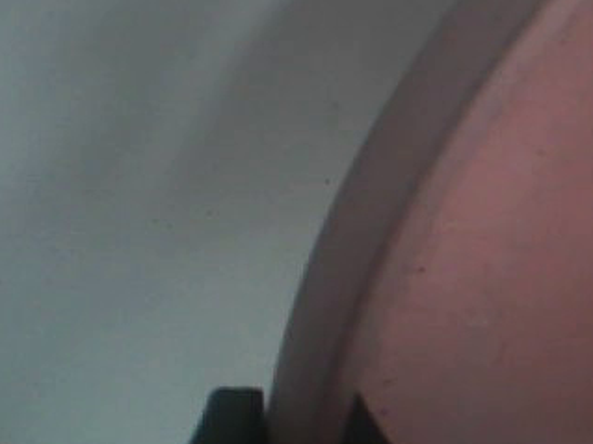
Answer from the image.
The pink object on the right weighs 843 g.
Say whether point x=190, y=357 sits closer to the lens than point x=56, y=142 does. True or false?

False.

Estimate depth: point x=101, y=110. No need to be exact.

20 cm.

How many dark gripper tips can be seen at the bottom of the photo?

Two dark tips

Point x=4, y=246 and the pink plate at x=560, y=307: which of them is farther from the lens?

Point x=4, y=246.

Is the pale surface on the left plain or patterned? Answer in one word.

Plain

Find the depth of point x=12, y=25. No need to be exact.

19 cm.

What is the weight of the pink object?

843 g

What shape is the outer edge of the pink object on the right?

Its edge is curved, like part of a circle.

